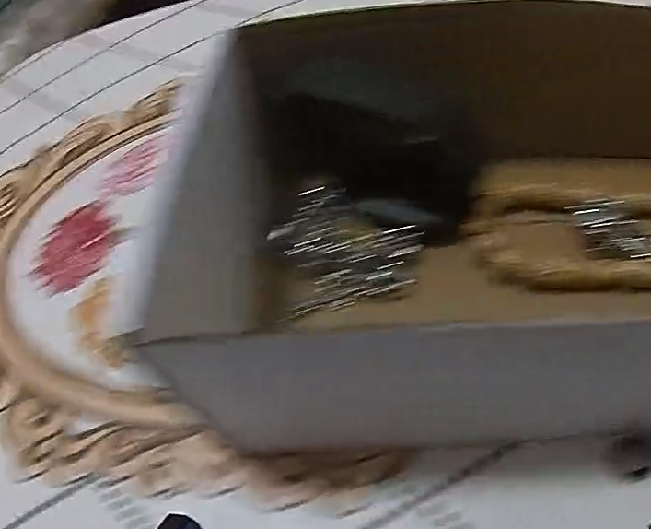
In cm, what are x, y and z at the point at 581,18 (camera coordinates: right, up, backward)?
(7.8, 8.3, -15.9)

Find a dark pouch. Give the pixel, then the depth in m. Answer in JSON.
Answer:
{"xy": [382, 138], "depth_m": 0.173}

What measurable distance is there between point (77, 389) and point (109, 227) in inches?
2.97

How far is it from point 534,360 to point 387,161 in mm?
93

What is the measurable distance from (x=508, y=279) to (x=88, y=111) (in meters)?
0.249

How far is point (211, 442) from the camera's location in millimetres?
166

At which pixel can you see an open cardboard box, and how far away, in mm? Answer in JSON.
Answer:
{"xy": [493, 367], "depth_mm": 110}

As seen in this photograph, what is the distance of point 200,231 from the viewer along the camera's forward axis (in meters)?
0.146

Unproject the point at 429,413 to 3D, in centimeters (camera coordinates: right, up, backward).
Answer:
(2.5, -3.6, -13.1)

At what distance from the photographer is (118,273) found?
0.217 metres

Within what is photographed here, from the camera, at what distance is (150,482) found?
0.162 metres

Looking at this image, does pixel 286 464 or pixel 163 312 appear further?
pixel 286 464

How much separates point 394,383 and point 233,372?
0.035 metres

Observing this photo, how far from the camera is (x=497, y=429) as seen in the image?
0.455 feet

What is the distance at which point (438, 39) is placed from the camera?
0.173 meters

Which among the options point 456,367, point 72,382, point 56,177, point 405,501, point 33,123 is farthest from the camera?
point 33,123

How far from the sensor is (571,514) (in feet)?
0.431

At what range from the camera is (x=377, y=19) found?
0.557ft

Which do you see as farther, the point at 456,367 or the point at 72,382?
the point at 72,382
